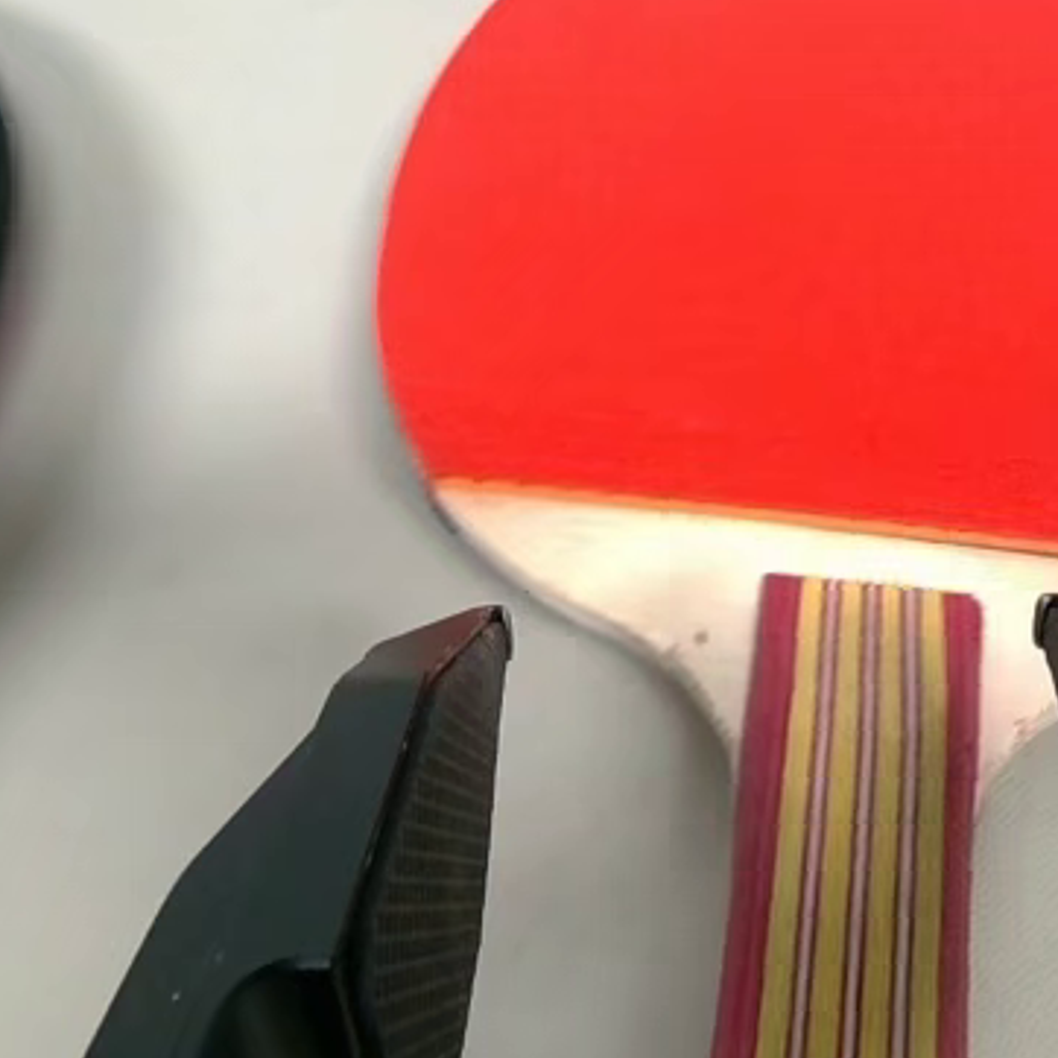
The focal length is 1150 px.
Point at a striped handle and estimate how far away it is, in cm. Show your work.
Position in the image: (849, 916)
Endpoints: (732, 910), (966, 914)
Span in the image = √((966 − 732)² + (914 − 910)²) = 234 px
Actual span ≈ 2.3 cm
Depth = focal length × actual span / span in the image = 1150 × 2.3 / 234 = 11.3 cm
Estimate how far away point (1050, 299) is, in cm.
15.5
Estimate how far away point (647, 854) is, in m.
0.14
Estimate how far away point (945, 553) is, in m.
0.14
